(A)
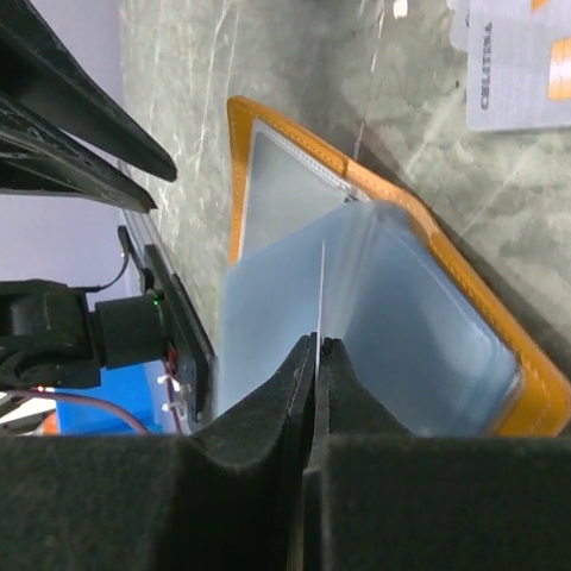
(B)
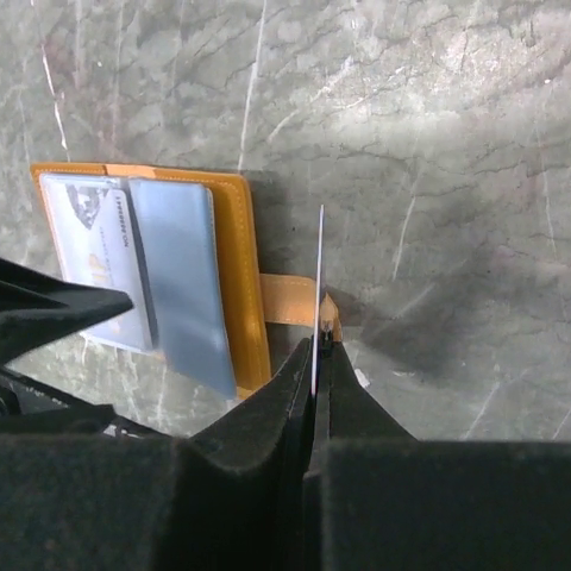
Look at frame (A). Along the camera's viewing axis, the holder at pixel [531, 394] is 4.5 inches out.
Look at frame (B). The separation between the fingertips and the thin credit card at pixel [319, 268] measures 2.2 inches.
